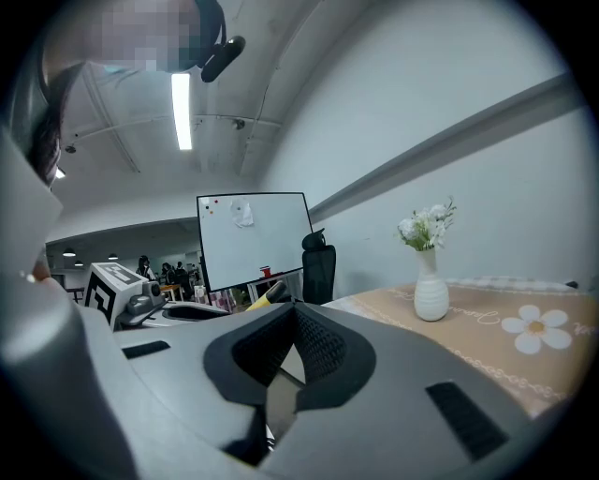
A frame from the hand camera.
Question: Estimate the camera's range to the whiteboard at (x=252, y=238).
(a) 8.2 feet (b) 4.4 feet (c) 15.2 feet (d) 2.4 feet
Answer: b

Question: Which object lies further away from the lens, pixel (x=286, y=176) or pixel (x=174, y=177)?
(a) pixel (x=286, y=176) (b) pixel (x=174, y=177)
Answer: b

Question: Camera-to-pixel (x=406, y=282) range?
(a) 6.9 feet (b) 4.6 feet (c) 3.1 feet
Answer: c

